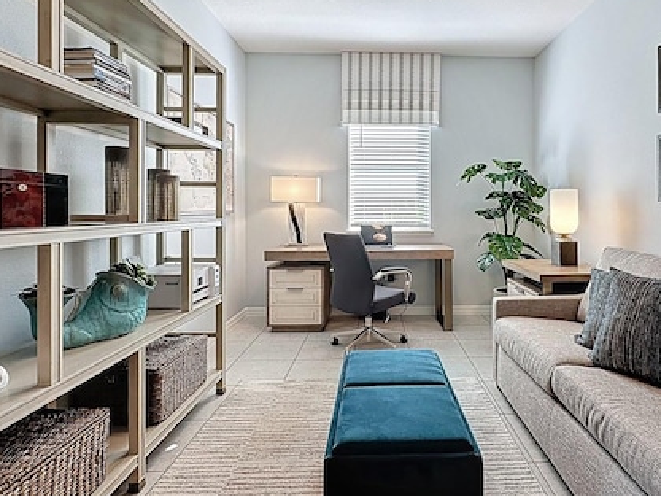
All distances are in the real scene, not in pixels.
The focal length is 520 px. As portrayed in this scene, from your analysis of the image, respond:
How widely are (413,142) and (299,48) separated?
1488 millimetres

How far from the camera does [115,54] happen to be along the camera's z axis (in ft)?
9.02

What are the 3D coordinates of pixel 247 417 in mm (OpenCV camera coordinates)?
(-425, 887, 2927)

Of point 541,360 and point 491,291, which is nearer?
point 541,360

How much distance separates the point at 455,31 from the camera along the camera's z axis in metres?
4.44

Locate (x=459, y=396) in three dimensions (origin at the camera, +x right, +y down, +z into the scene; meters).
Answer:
(0.77, 0.87, 3.09)

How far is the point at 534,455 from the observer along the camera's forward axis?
235 centimetres

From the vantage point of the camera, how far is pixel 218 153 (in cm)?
315

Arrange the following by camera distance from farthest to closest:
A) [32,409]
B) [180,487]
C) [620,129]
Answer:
[620,129]
[180,487]
[32,409]

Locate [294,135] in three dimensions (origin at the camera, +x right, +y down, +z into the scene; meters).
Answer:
(-0.35, -1.17, 5.42)

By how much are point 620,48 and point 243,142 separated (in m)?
3.55

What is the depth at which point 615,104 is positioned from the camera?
3.36 m

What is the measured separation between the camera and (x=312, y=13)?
13.7ft

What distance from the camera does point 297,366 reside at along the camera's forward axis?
3820 mm

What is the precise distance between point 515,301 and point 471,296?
2382 millimetres

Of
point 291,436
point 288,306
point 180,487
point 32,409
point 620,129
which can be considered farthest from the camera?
point 288,306

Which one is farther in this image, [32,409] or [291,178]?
[291,178]

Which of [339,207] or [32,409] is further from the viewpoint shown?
[339,207]

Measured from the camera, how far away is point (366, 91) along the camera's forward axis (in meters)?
5.22

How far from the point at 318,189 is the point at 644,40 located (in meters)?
3.11

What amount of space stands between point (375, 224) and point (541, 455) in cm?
315

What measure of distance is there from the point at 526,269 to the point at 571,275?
41cm

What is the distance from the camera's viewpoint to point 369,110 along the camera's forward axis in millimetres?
5247
